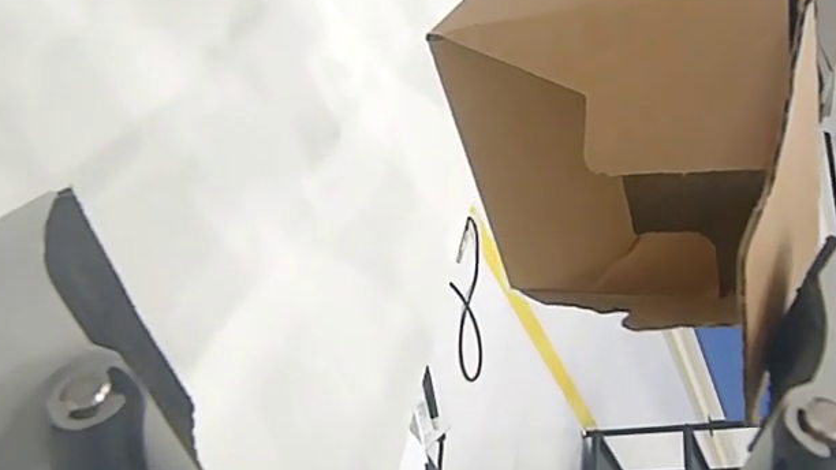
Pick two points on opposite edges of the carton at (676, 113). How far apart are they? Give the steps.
True size ≈ 7.7 cm
Edges: (470, 166), (817, 78)
Apparent size = √((817 - 470)² + (166 - 78)²) = 358 px
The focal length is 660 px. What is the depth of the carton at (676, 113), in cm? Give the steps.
Depth = focal length · true size / apparent size = 660 · 7.7 / 358 = 14.2 cm
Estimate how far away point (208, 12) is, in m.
0.326
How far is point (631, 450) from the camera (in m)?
2.666
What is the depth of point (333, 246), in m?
0.393
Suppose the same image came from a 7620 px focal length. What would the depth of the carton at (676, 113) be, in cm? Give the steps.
Depth = focal length · true size / apparent size = 7620 · 7.7 / 358 = 163.9 cm
